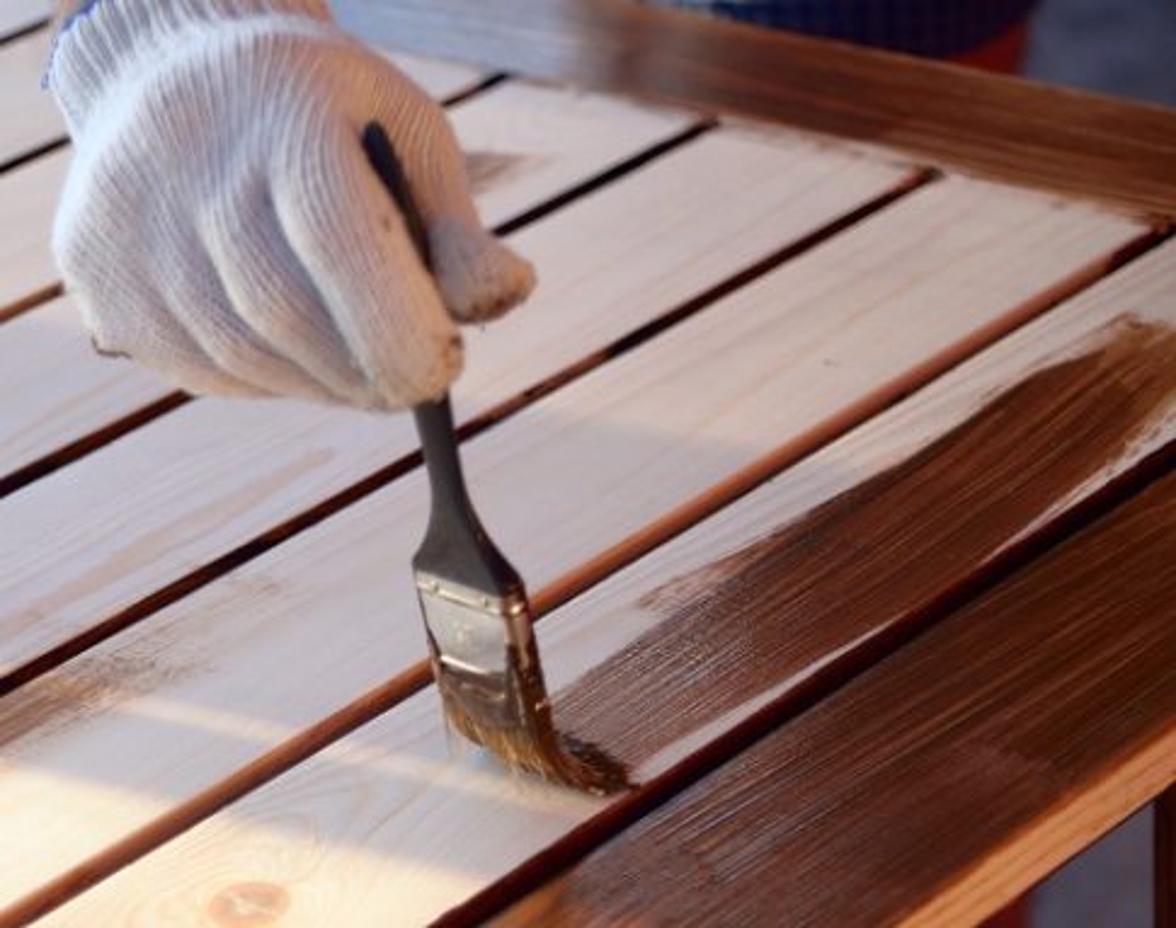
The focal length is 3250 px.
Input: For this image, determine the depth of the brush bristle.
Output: 35.8 inches.
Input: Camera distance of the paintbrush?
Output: 34.8 inches.
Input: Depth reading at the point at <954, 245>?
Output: 45.2 inches.
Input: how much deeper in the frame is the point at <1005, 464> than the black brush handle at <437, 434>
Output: 6.5 inches.
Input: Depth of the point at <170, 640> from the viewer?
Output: 39.4 inches.
